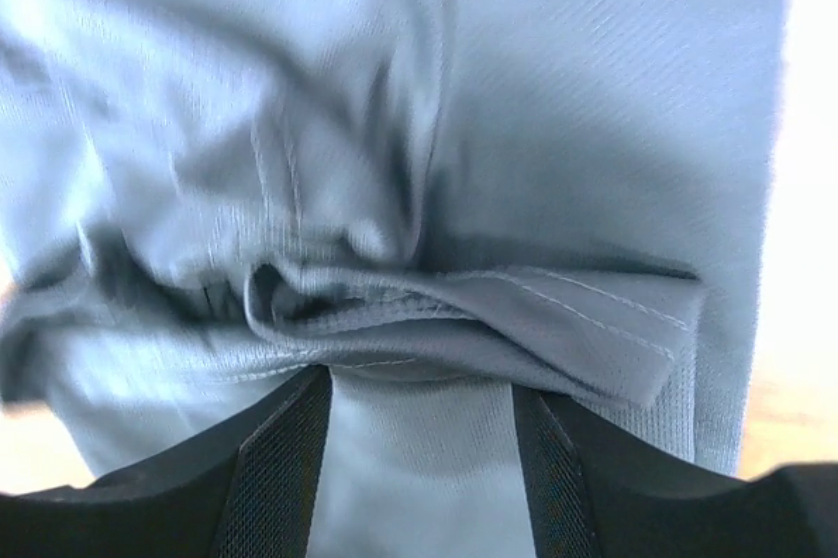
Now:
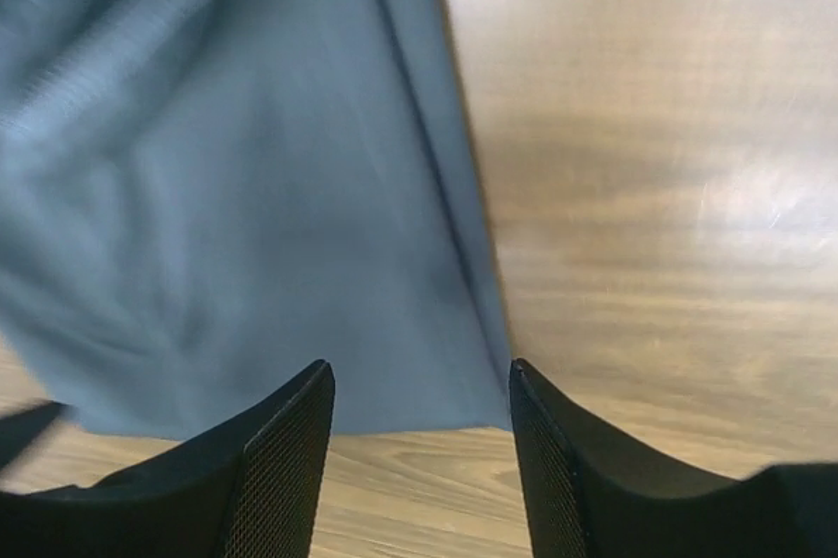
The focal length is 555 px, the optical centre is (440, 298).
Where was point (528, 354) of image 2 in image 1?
out of view
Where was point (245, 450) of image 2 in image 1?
on the gripper
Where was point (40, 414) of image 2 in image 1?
moved
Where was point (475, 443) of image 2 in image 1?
out of view
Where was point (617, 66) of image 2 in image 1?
hidden
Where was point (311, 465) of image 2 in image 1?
on the gripper
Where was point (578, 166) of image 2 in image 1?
out of view
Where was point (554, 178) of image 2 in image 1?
out of view
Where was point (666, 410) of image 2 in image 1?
out of view
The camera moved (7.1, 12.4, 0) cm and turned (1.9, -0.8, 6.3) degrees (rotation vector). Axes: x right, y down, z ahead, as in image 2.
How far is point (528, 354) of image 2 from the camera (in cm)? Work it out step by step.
Same point in image 1: out of view, so can't triangulate
Depth ≈ 19.9 cm
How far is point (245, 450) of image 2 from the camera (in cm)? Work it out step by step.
Same point in image 1: it moves with the camera, so can't triangulate
Depth ≈ 8.7 cm
